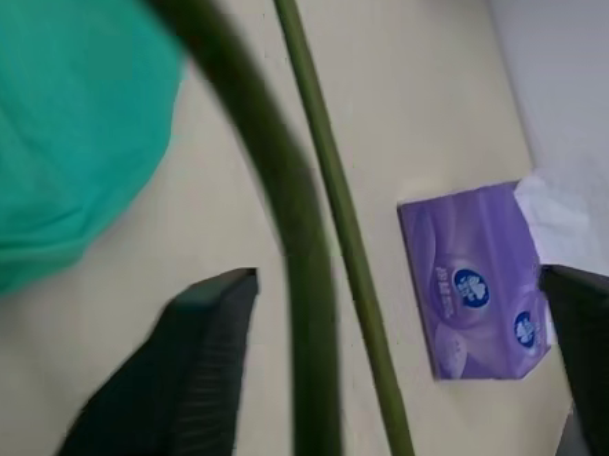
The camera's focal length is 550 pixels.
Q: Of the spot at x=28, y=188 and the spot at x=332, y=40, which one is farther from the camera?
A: spot at x=332, y=40
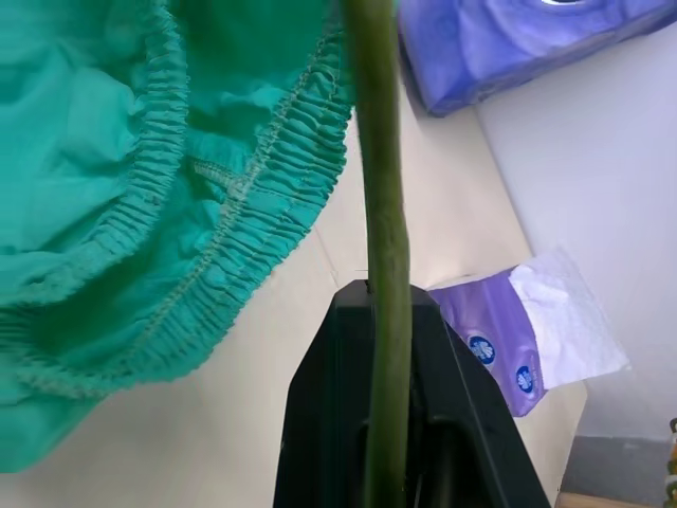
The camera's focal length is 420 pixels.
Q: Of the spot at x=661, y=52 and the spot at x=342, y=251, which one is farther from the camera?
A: spot at x=661, y=52
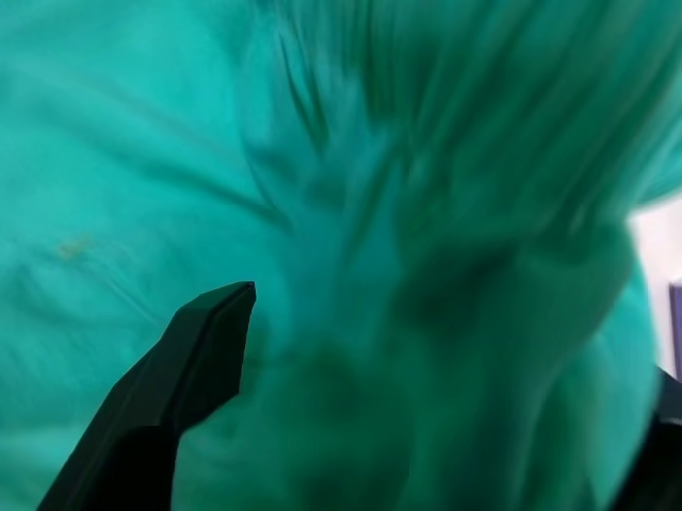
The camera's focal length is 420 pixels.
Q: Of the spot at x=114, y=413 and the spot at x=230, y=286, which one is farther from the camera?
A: spot at x=230, y=286
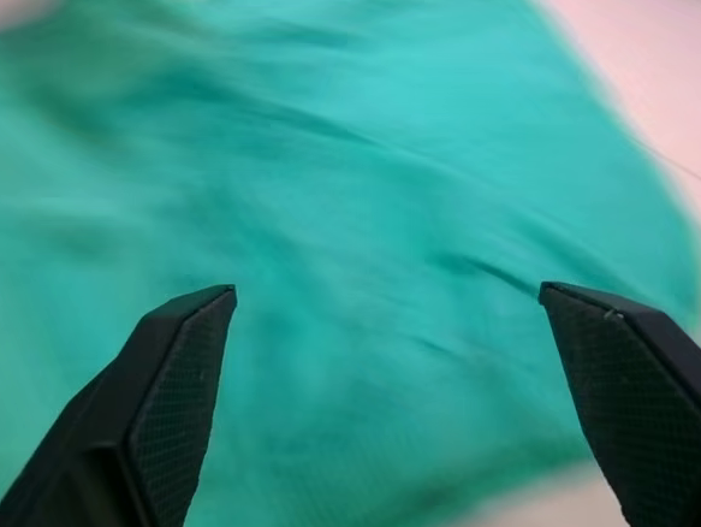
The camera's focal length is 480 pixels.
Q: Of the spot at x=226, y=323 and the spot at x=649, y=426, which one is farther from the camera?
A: spot at x=226, y=323
